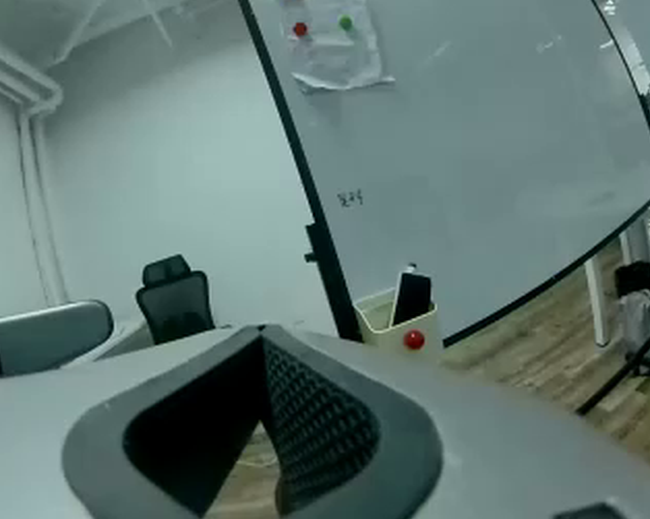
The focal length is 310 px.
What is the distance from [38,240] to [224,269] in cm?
156.6

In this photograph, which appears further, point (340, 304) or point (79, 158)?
point (79, 158)

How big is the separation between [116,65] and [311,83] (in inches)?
108.29

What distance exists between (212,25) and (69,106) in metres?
1.56

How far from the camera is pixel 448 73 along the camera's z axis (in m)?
0.61

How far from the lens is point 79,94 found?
201.6cm

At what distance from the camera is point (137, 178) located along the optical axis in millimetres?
2213

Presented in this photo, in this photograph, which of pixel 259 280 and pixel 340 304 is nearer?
pixel 340 304

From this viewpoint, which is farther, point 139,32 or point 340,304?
point 139,32

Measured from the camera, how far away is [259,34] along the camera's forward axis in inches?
20.41

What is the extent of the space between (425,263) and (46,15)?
3.47m

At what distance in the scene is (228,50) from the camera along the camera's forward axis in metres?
2.22

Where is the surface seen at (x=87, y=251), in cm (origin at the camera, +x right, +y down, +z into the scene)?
(-195.5, 2.2, 218.4)

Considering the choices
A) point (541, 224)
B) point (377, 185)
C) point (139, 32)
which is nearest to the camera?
point (377, 185)

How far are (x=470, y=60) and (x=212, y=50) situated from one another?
2.46m

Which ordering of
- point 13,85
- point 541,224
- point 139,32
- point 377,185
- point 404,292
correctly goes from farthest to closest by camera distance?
1. point 139,32
2. point 13,85
3. point 541,224
4. point 377,185
5. point 404,292

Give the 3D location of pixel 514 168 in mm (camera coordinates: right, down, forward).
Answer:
(441, -186, 665)

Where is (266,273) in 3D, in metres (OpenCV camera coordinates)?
(-0.456, 0.122, 2.461)

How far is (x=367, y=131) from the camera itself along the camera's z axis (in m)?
0.58

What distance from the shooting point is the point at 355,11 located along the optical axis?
552mm

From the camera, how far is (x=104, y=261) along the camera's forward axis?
7.290 feet

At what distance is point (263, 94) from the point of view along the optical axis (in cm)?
230.6

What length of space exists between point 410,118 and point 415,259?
28.4 cm
